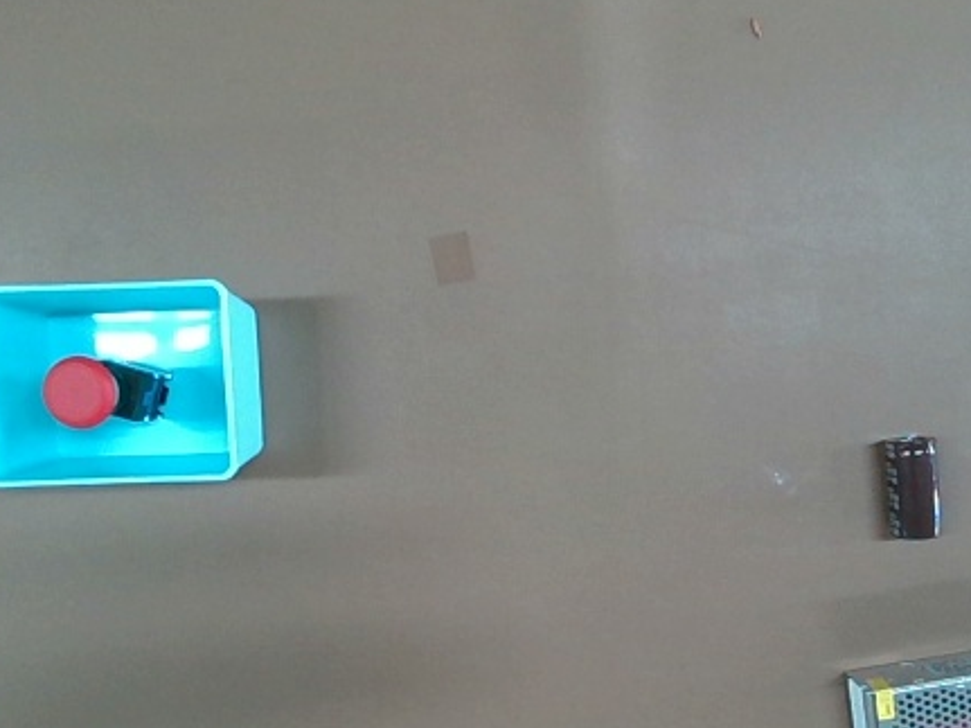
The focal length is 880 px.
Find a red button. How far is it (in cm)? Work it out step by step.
Pixel: (79, 393)
Edge pixels: (43, 392), (118, 392)
Size in pixels = 118 − 43 = 75 px
Physical size ≈ 3.9 cm
Depth = focal length × physical size ÷ size in pixels = 880 × 3.9 ÷ 75 = 45.8 cm
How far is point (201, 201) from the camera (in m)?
0.534
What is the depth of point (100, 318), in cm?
53.8
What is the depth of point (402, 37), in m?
0.527
